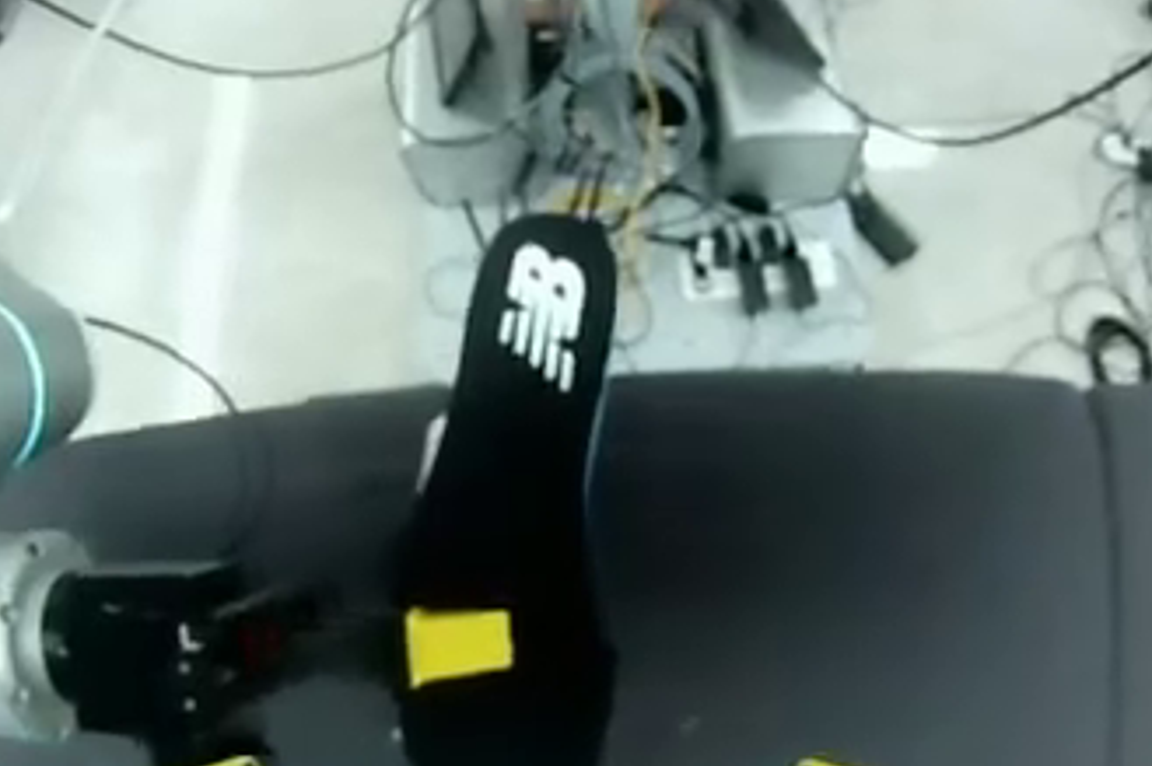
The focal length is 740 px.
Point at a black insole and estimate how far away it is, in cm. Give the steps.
Location: (505, 746)
Endpoints: (407, 531), (586, 531)
Size in pixels = 586 − 407 = 179 px
True size ≈ 6.9 cm
Depth = focal length × true size / size in pixels = 740 × 6.9 / 179 = 28.5 cm
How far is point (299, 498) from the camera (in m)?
0.59
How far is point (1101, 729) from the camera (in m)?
0.46
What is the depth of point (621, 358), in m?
1.23
